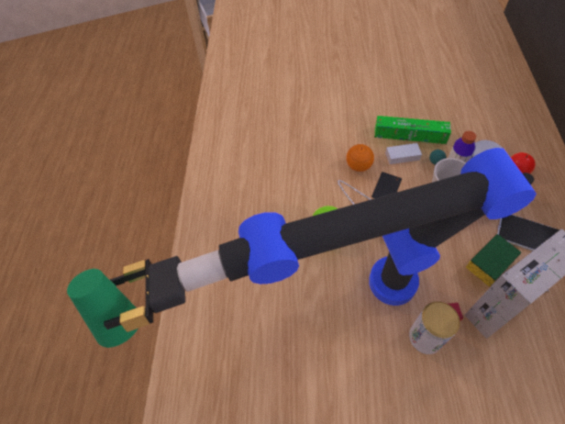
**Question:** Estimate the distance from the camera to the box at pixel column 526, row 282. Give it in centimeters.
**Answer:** about 71.9cm

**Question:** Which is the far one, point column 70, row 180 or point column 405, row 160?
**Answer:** point column 70, row 180

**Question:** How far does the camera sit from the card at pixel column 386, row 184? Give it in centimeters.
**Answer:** about 107.6cm

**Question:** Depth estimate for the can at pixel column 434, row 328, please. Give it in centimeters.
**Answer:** about 76.9cm

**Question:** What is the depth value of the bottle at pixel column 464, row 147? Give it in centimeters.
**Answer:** about 100.9cm

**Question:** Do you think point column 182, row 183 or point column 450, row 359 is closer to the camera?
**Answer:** point column 450, row 359

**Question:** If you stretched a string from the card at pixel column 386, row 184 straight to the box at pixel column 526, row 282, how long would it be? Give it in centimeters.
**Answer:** about 42.7cm

